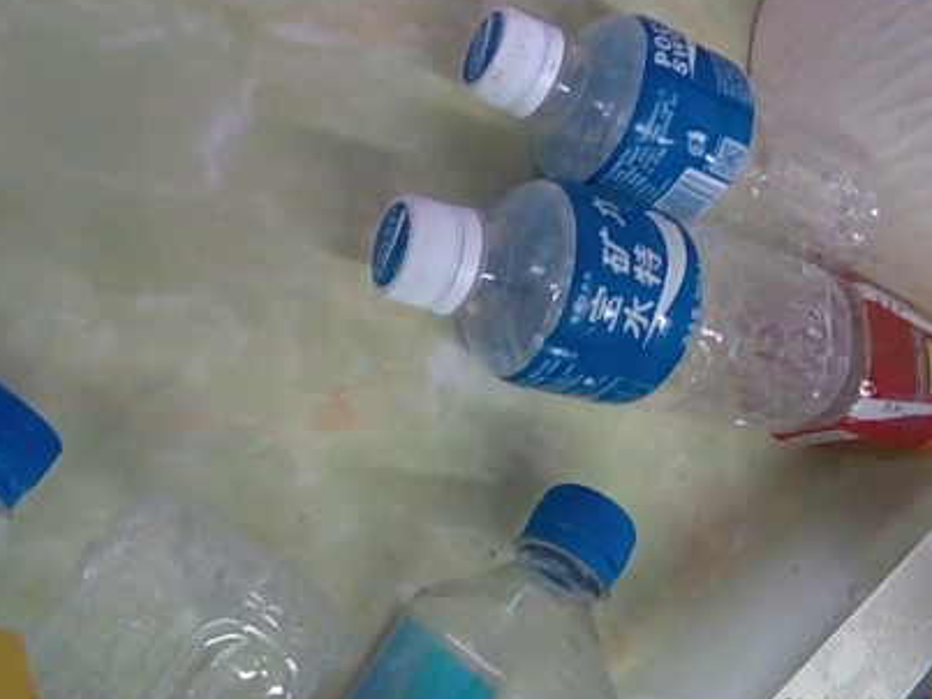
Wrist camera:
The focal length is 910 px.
- If this photo were flipped top-to-bottom, on which side of centre would the red-labelled bottle at pixel (x=898, y=373) be: left or right? Return JSON.
- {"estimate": "right"}
- If the gripper pushed the red-labelled bottle at pixel (x=898, y=373) sideways away from itself, which way would the red-labelled bottle at pixel (x=898, y=373) slide, left or right, from the camera's view? Return JSON.
- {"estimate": "right"}
